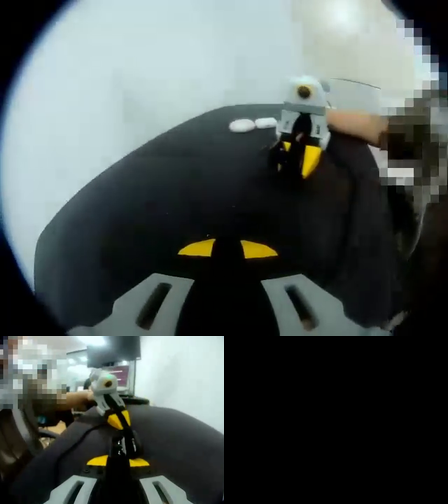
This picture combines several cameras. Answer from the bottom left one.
whats closer to the camera the surface at [91, 365] or the surface at [106, 467]
=> The surface at [106, 467] is closer.
What's the distance to the dark monitor at [114, 346] from the camera position? Give it in centimeters.
=> About 60.7 cm.
What depth would a depth sensor at the camera report for the surface at [178, 367]? Give it in centimeters.
=> It's about 48.5 cm away.
By how much does the camera's distance to the surface at [135, 373] exceed its distance to the surface at [51, 456]? Give it in centimeters.
=> Around 185.9 cm, I think.
